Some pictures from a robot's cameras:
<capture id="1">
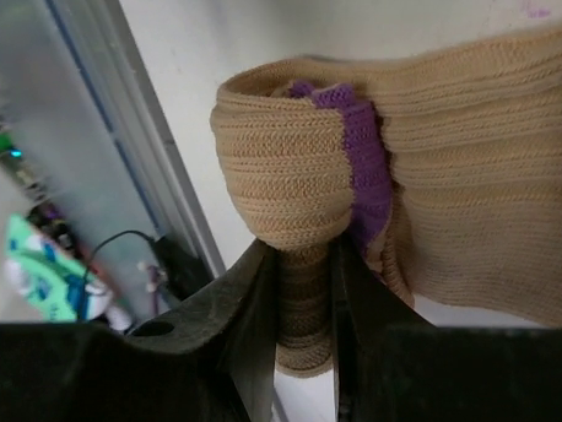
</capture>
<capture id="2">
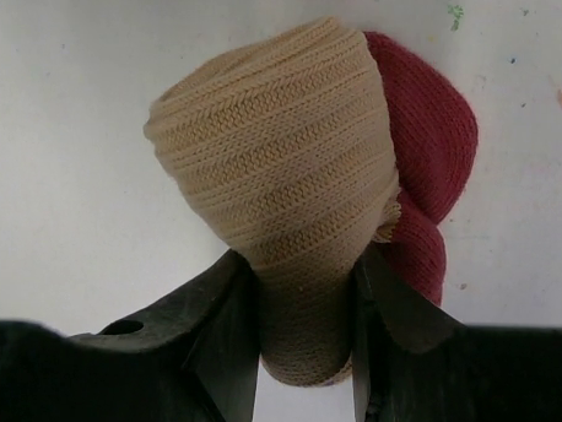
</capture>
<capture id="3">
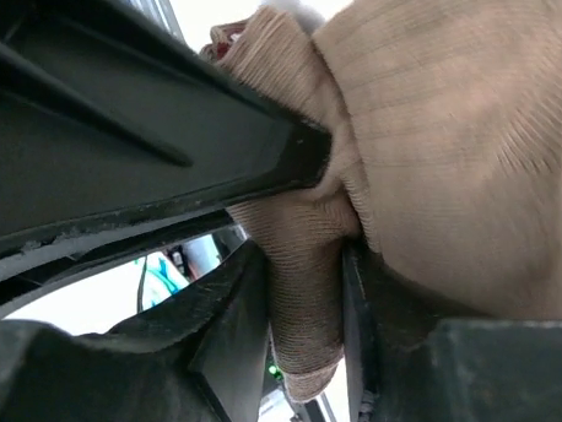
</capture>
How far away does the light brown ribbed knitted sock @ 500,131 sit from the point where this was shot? 74 millimeters
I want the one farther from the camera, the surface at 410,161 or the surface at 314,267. the surface at 314,267
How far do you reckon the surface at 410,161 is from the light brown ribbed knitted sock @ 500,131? 23 millimeters
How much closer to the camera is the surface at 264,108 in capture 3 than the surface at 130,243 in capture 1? 359 millimeters
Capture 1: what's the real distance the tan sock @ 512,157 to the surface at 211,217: 203 millimeters
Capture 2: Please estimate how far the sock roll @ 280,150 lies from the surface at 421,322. 44 millimeters
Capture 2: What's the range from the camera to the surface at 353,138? 105 millimeters
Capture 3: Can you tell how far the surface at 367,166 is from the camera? 111 millimeters
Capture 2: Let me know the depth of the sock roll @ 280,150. 100 millimeters
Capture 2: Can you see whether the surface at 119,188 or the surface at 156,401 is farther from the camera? the surface at 119,188
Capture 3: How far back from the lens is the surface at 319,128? 116 millimeters
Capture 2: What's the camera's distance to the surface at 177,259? 198 millimeters
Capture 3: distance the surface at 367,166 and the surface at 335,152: 10 millimeters
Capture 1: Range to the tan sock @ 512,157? 93 millimeters
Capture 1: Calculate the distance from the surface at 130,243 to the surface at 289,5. 379 millimeters
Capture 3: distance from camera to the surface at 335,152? 117 millimeters
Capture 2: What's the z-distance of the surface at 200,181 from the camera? 104 millimeters
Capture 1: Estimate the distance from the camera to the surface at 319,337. 136 millimeters
